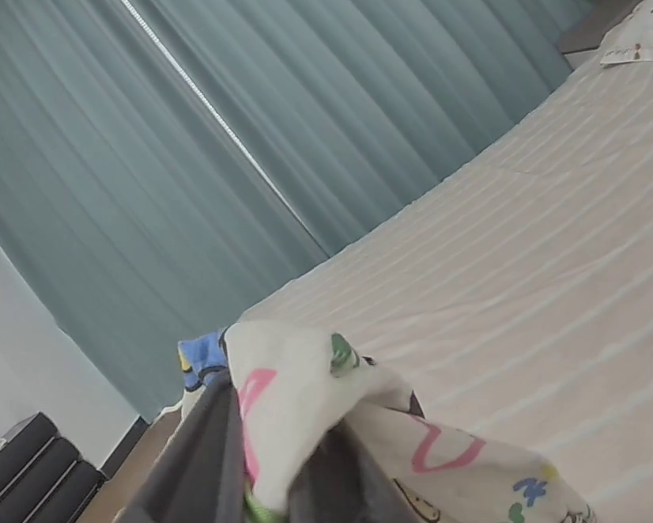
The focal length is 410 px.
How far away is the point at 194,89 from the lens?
1567 mm

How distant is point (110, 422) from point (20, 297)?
3.054ft

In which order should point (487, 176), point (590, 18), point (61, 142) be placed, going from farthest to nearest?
1. point (61, 142)
2. point (590, 18)
3. point (487, 176)

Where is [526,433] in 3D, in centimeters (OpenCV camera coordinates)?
(22.8, 20.1, 45.2)

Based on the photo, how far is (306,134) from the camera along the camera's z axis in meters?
1.614

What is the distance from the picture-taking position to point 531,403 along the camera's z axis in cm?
48.1

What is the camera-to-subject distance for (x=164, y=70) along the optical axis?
5.062ft

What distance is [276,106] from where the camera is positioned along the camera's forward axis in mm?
1575

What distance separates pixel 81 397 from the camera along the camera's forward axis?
2174mm

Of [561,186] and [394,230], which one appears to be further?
[394,230]

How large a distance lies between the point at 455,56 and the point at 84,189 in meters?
1.851

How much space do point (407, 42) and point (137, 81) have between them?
3.900 ft

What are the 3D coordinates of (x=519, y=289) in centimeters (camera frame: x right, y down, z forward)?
(31.6, 5.4, 66.5)

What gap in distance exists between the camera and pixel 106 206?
1858mm

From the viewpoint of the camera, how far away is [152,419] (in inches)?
97.49

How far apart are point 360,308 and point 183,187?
3.722 ft

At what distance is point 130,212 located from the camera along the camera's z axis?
185.7 centimetres

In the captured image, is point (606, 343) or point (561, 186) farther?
point (561, 186)

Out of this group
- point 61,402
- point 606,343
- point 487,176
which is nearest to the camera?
point 606,343

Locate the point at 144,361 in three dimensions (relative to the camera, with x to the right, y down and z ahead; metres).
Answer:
(-1.030, 0.621, 2.258)

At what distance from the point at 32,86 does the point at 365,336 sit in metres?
2.025

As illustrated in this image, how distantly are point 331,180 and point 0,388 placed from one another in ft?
7.294
